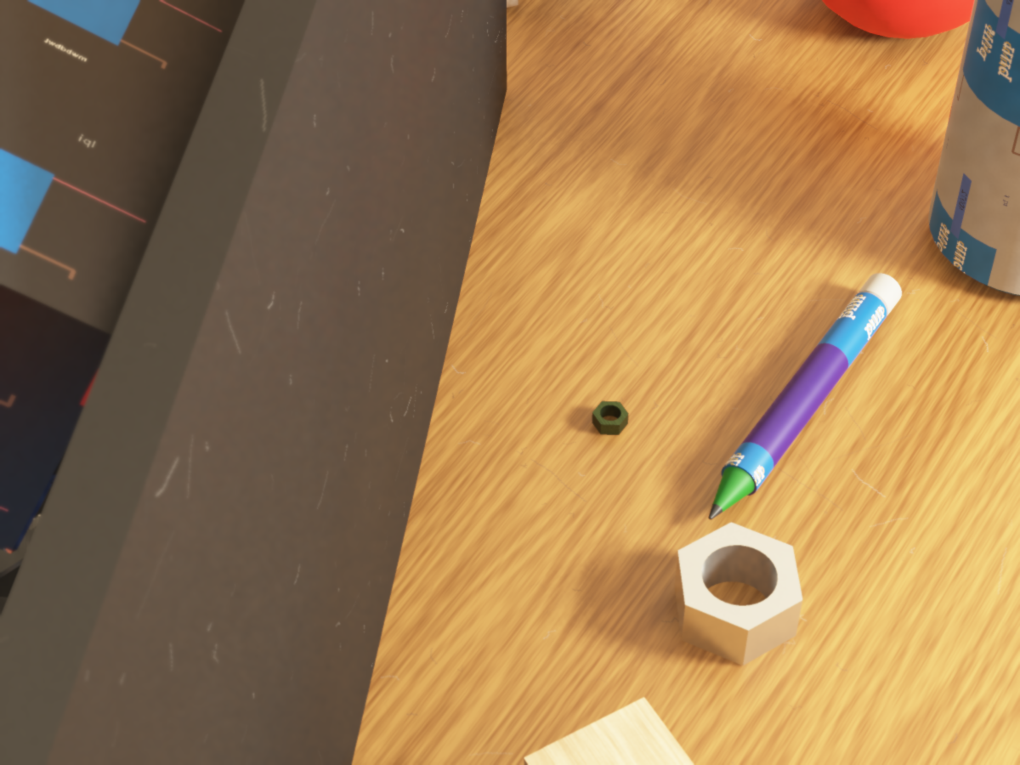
d(the marker at (805, 392), the nut at (612, 411)):
5.9 cm
the nut at (612, 411) depth value:
58.8 cm
distance from pixel (596, 78) to pixel (246, 82):
36.5 cm
the marker at (805, 392) range from camera:
58.1 cm
pixel (246, 82) camera range:
35.0 cm
pixel (596, 78) rearward offset from pixel (386, 692):
18.1 cm
pixel (720, 218) depth:
65.1 cm
